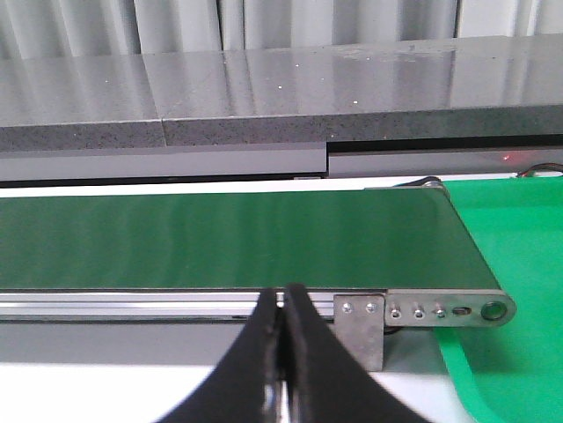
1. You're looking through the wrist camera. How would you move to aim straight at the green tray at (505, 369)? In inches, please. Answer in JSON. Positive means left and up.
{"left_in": -6.1, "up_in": -5.8}
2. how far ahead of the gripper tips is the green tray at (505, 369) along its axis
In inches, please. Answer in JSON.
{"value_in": 5.9}
